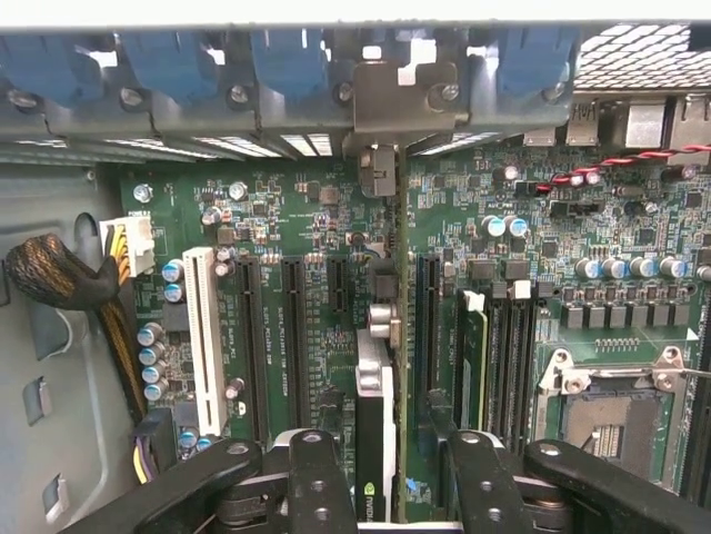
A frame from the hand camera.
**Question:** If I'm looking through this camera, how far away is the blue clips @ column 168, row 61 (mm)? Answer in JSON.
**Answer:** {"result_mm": 71}

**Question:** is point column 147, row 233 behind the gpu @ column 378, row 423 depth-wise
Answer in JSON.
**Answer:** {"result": true}

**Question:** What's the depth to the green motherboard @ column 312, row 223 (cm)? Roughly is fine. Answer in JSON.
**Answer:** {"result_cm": 20}

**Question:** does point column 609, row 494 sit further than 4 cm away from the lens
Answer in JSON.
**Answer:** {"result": true}

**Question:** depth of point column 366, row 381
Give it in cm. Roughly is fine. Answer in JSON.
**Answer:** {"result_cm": 14}

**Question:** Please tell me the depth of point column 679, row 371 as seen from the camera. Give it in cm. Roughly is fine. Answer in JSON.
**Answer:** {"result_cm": 21}

